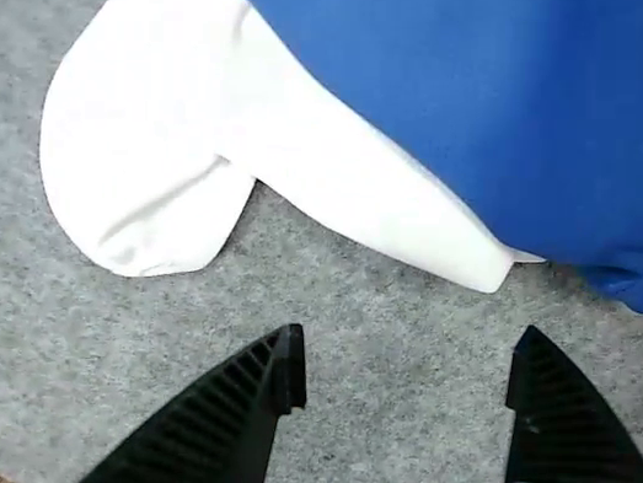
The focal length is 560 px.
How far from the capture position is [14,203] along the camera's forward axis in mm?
170

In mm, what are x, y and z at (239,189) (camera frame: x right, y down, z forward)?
(-24, -15, 161)

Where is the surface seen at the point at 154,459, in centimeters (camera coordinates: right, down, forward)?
(-2.6, 3.4, 8.8)

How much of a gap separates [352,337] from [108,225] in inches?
3.47

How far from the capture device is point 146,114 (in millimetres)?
144

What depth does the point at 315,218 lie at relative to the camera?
0.157 metres

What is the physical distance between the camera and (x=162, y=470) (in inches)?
3.39

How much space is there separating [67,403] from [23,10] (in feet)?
0.443

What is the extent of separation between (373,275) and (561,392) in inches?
3.39

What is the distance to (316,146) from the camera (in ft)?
0.480

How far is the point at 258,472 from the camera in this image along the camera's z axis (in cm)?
10.5

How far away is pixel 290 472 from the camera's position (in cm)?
22.6

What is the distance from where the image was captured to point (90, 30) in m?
0.136

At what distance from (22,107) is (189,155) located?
48mm

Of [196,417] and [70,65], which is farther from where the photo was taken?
[70,65]

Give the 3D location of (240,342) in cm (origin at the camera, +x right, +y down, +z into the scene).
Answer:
(-2.8, 3.5, 19.5)

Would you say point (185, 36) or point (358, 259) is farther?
point (358, 259)

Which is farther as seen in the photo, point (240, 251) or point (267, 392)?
point (240, 251)

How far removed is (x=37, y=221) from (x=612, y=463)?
0.535 ft

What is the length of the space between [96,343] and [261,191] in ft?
0.270

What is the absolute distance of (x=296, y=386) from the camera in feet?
0.403

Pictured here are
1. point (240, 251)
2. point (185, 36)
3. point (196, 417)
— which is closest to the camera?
point (196, 417)

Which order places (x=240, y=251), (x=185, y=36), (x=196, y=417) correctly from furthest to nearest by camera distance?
(x=240, y=251) > (x=185, y=36) > (x=196, y=417)
